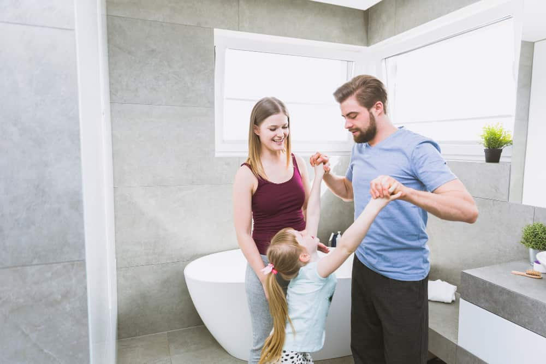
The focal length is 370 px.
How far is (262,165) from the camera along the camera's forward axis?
5.81ft

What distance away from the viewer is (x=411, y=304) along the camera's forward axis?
5.08ft

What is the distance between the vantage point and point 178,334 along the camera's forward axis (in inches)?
115

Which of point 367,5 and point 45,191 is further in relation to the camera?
point 367,5

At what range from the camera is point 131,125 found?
273 centimetres

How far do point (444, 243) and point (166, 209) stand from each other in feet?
6.95

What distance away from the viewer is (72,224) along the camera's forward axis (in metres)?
0.90

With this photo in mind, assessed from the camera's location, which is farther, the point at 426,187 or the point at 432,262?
the point at 432,262

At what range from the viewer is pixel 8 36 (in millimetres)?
817

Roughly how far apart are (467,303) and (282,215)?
1077 millimetres

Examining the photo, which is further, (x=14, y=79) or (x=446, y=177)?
(x=446, y=177)

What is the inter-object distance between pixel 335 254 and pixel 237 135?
2.00 m

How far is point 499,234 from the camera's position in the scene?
2311 mm

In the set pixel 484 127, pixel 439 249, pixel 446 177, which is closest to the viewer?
pixel 446 177

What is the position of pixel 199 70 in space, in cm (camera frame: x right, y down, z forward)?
(-57, -86, 286)

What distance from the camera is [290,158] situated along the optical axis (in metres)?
1.85

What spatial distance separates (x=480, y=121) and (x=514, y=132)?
0.52 meters

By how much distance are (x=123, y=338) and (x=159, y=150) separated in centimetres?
147

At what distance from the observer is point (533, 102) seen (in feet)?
6.54

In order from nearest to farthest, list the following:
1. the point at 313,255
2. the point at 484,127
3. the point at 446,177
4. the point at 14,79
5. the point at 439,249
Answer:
1. the point at 14,79
2. the point at 446,177
3. the point at 313,255
4. the point at 484,127
5. the point at 439,249

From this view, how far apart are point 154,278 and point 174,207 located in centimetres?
57

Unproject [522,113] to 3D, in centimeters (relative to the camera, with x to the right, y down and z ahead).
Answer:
(139, -38, 205)

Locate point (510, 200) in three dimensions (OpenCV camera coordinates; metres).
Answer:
(1.42, 0.11, 2.20)
